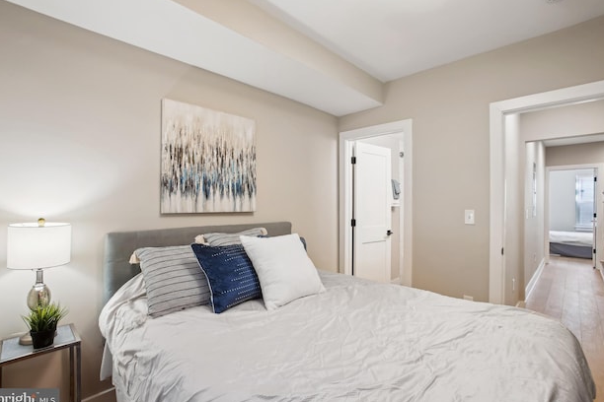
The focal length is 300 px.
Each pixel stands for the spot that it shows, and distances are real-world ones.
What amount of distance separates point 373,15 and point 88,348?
9.09 feet

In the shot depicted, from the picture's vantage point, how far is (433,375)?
3.17 feet

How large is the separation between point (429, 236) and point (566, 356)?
5.62 ft

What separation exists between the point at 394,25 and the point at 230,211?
186 centimetres

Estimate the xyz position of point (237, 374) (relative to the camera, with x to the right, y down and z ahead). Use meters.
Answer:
(-0.21, 0.58, 0.99)

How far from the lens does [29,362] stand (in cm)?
160

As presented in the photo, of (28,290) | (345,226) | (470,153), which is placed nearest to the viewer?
(28,290)

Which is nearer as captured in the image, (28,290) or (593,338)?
(28,290)

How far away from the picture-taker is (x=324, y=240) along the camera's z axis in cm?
338

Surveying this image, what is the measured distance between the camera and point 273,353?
44.7 inches

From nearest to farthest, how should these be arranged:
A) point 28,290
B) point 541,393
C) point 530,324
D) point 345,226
point 541,393
point 530,324
point 28,290
point 345,226

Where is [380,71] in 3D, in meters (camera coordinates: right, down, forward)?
(0.76, -1.25, 2.84)

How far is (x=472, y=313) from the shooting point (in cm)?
151

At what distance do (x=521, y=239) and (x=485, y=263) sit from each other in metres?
1.68

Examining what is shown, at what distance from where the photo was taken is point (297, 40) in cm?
217

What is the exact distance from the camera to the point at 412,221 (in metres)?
2.90

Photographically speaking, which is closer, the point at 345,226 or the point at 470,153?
the point at 470,153

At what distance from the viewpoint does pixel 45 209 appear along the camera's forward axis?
1.65 metres

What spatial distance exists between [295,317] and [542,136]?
13.6 feet

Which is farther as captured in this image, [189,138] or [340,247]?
[340,247]

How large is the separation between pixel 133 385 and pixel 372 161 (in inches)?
127

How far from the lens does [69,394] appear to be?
171cm

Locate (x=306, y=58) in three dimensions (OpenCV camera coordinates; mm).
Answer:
(35, -1077, 2234)
